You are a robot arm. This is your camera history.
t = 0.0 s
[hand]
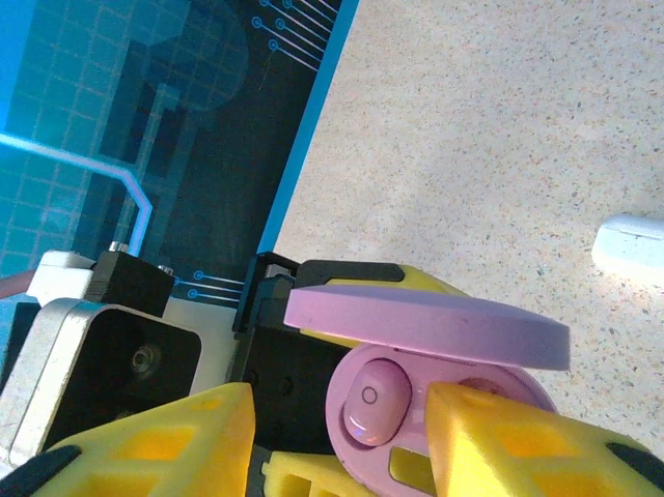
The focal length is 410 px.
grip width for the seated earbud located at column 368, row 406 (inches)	0.6
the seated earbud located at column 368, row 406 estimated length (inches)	0.8
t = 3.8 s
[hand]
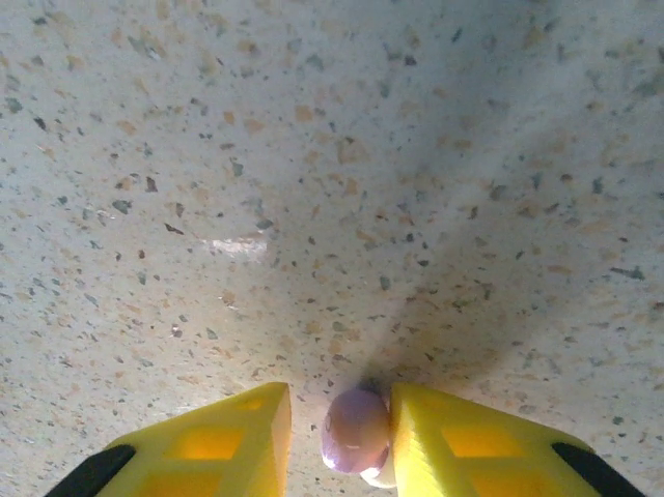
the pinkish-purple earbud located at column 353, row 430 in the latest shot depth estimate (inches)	3.4
